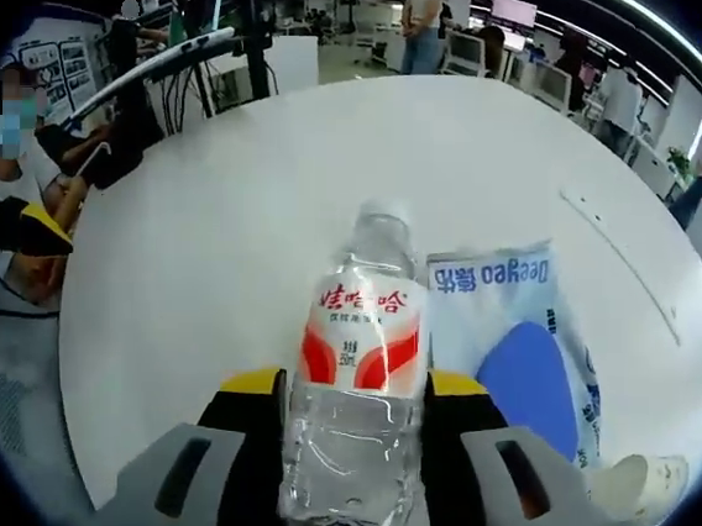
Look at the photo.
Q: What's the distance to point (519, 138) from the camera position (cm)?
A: Looks like 32.6 cm.
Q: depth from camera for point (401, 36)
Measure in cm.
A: It's about 262.9 cm away.
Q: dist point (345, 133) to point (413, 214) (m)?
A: ~0.155 m
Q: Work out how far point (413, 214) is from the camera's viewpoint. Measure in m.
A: 0.207 m from the camera.
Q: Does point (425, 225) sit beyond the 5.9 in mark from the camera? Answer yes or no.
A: Yes
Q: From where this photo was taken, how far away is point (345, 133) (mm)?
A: About 290 mm from the camera.
